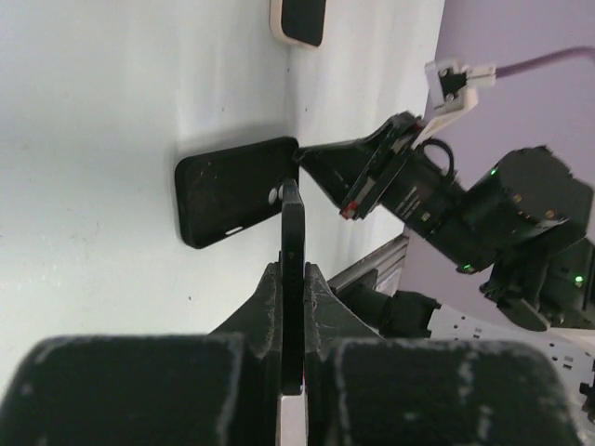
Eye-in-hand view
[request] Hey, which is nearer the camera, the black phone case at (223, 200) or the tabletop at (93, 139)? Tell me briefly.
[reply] The tabletop is closest.
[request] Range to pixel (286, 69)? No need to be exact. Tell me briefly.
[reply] I'd say 353 mm.
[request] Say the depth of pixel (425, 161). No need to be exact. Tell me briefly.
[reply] Close to 320 mm.
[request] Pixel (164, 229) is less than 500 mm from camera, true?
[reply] yes
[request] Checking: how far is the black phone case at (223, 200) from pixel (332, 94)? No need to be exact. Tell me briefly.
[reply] Roughly 210 mm in a straight line.
